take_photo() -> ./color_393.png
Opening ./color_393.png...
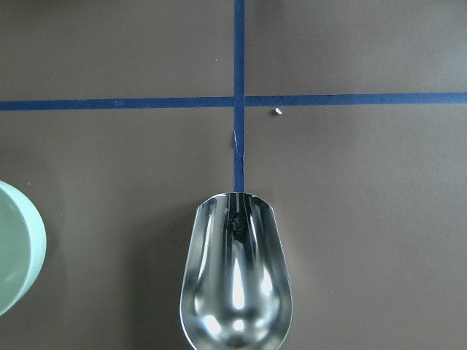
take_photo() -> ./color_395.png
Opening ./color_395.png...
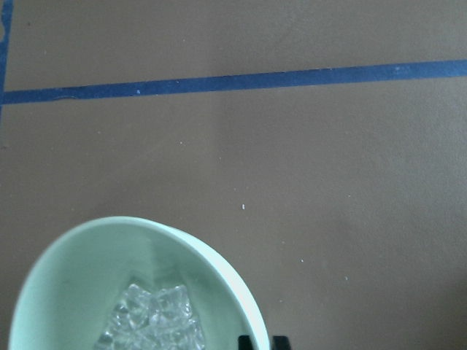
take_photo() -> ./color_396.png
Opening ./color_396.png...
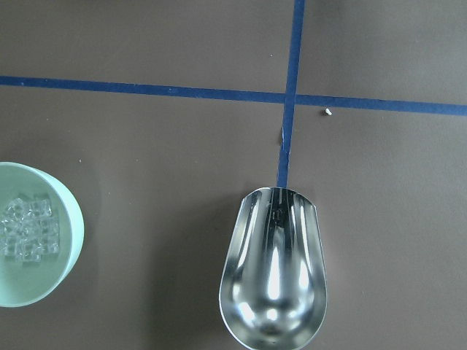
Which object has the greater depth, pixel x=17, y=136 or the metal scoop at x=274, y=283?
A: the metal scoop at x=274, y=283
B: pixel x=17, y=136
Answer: B
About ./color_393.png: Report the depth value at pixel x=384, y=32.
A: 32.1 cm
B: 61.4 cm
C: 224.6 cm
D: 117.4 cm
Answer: A
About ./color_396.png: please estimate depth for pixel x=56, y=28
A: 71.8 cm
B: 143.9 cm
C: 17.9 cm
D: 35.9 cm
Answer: D
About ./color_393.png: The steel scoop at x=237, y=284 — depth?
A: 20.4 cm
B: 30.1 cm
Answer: B
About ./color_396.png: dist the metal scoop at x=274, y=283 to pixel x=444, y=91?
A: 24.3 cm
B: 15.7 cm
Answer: A
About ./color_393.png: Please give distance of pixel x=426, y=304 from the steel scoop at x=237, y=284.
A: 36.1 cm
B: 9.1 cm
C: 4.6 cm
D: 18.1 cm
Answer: D
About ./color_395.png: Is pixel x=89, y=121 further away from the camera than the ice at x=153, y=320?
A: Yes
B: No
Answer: A
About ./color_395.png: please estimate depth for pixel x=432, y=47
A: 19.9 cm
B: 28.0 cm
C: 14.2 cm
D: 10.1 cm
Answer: A
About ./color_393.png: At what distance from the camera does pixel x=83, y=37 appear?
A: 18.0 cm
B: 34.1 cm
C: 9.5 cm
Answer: B
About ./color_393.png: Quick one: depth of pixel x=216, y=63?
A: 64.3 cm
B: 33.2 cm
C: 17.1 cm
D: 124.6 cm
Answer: B
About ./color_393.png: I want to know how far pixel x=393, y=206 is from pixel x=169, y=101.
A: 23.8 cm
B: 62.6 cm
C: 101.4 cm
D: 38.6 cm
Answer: A
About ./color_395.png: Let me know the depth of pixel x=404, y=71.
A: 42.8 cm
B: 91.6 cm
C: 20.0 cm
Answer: C
